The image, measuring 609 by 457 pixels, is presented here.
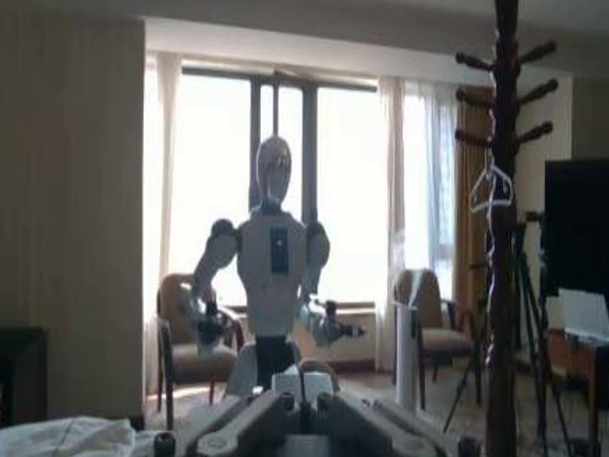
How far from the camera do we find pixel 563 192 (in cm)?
427.4

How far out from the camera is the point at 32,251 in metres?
3.00

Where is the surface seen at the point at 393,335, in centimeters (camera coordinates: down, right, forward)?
(85.1, 94.0, 487.3)

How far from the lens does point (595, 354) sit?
317.3cm

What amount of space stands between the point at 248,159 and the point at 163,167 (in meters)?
0.87

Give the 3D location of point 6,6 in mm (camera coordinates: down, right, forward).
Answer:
(-1143, -2045, 2979)

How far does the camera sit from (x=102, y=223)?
3.18 m

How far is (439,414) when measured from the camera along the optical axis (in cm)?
378.7

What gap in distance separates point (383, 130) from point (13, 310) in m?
3.74

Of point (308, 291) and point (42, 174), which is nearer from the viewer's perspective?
point (308, 291)

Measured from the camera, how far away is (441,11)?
385.9 cm

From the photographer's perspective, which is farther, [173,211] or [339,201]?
[339,201]

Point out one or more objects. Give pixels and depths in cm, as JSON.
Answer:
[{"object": "coat stand", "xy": [502, 216], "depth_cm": 153.7}]

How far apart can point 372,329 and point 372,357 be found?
0.23 metres

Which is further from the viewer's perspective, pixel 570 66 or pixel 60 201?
pixel 570 66

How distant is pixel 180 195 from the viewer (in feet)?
14.28

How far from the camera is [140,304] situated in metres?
3.23

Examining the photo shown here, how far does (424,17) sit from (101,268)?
2.95 m
